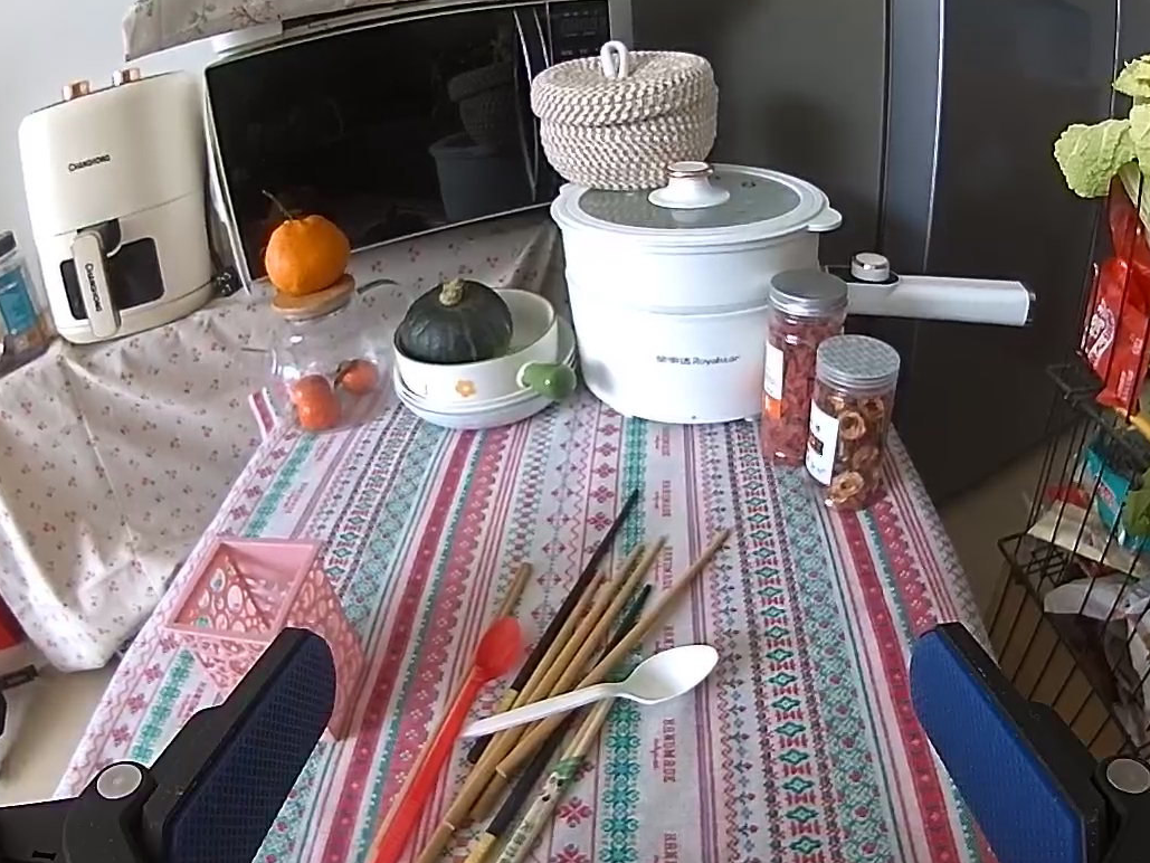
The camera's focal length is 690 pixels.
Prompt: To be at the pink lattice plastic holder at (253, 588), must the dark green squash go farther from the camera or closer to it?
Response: Closer.

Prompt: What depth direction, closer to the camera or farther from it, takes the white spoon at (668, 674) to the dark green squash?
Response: Farther.

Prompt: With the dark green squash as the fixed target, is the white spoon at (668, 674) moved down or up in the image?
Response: Up.

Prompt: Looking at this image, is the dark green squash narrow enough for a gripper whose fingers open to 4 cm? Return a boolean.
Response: False

